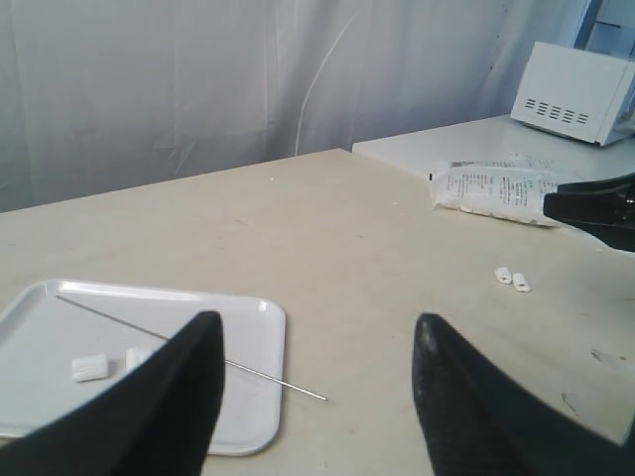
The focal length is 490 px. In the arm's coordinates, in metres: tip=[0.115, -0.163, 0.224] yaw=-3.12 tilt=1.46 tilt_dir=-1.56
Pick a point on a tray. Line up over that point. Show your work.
Tray: pixel (45, 331)
Going straight down, the gripper lands: below the image
Error right in the image ≈ -0.210 m
Error up in the image ≈ 0.259 m
Image right, in the arm's axes = (cos(yaw), sin(yaw)) = (cos(-3.12), sin(-3.12)) = (-1.000, -0.022)
Image up, in the arm's axes = (-sin(yaw), cos(yaw)) = (0.022, -1.000)
Move = error right × image right + error up × image up = -0.210 × (-1.000, -0.022) + 0.259 × (0.022, -1.000) = (0.216, -0.254) m
Target = tip + move = (0.115, -0.163) + (0.216, -0.254) = (0.331, -0.417) m
Length of the move = √(0.216² + (-0.254)²) = 0.333 m
Lined up to begin with (within 0.02 m)? 0.333 ≥ 0.02, so no
